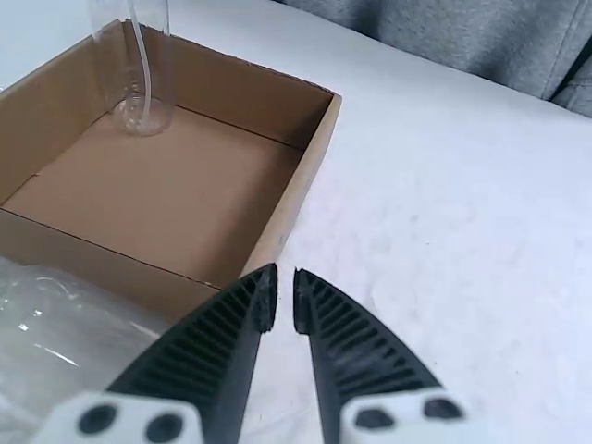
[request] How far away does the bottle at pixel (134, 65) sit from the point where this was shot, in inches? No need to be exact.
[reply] 10 in
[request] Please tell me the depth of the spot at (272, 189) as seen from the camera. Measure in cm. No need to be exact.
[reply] 27 cm
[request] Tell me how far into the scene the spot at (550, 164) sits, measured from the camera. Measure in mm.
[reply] 341 mm
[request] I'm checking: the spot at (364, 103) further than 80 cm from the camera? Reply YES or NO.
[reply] NO
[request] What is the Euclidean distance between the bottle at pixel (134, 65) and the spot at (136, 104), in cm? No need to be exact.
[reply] 3 cm
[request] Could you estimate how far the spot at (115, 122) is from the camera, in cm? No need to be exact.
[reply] 28 cm
